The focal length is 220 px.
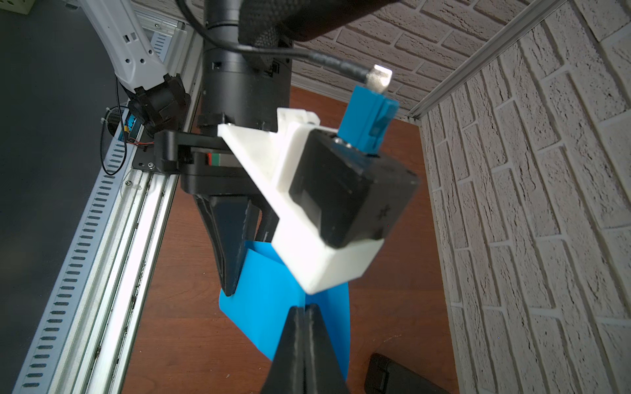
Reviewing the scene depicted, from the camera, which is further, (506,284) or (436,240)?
(436,240)

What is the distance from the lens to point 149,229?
425mm

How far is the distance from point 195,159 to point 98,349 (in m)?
0.427

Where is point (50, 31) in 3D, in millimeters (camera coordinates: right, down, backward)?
(-543, -324, -468)

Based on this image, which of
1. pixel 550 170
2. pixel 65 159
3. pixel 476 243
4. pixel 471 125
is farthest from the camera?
pixel 471 125

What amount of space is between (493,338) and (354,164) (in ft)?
2.278

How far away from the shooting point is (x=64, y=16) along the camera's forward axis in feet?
1.596

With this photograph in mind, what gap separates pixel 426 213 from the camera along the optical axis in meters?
0.664

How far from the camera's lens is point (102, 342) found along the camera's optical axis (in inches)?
14.15

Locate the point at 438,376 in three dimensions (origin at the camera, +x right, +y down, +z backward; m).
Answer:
(0.317, 0.405, -0.524)

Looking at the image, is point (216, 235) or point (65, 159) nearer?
point (216, 235)

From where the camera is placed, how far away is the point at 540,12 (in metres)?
0.506

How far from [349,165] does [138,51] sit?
437 mm

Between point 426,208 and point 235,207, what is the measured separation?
0.662m

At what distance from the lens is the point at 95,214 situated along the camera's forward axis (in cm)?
40.5

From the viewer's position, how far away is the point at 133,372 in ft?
1.174

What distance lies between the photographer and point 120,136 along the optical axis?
1.479 feet
